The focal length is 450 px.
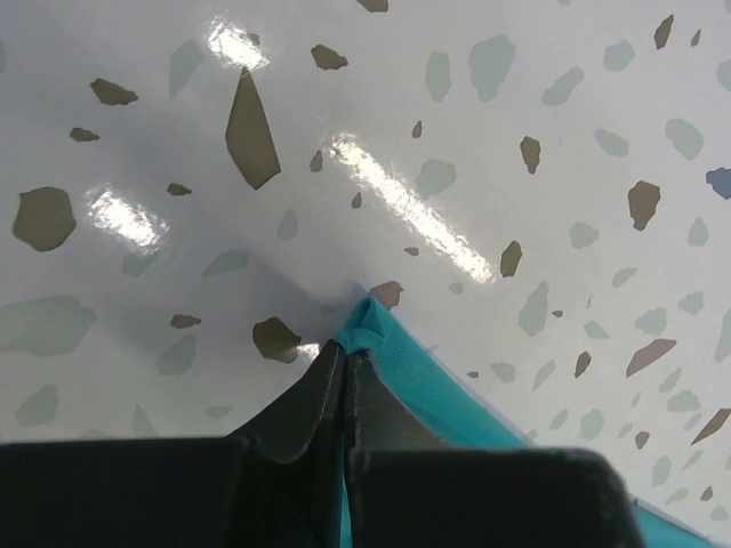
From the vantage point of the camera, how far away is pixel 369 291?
0.507 feet

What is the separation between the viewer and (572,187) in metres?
0.161

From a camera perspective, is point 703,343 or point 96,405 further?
point 703,343

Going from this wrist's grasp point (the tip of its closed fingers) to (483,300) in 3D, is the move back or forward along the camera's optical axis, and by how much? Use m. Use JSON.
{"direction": "forward", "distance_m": 0.019}

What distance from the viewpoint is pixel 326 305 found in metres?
0.152

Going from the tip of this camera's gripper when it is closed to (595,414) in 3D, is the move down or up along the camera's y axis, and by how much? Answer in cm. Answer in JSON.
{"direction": "down", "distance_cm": 3.9}

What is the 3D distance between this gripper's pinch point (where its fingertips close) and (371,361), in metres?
0.028

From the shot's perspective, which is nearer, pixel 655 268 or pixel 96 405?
pixel 96 405

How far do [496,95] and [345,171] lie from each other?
0.179 feet

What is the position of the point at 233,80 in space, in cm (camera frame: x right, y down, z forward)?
(-3.8, -5.4, 12.2)

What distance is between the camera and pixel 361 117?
13.4 centimetres

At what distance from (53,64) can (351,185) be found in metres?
0.083

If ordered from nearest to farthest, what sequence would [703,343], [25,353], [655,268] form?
1. [25,353]
2. [655,268]
3. [703,343]

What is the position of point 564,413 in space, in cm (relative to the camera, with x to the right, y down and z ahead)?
(8.7, 6.1, 19.9)

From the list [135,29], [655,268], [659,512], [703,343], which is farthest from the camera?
[659,512]

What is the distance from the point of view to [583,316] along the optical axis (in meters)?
0.183

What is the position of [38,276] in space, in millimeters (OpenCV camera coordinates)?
(-96, 0, 126)

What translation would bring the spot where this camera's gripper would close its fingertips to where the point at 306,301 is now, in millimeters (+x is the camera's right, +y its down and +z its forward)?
(-14, -16, 2)

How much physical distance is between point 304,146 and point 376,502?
0.386 ft

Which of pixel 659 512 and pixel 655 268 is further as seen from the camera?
pixel 659 512

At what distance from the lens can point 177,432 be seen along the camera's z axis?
0.506ft

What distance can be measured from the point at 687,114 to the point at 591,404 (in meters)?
0.126

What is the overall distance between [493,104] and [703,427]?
0.681ft

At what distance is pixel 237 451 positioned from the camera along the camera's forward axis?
1.37 inches

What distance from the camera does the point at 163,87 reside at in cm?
11.9

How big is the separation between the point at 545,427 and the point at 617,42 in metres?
0.155

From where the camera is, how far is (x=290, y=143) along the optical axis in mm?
131
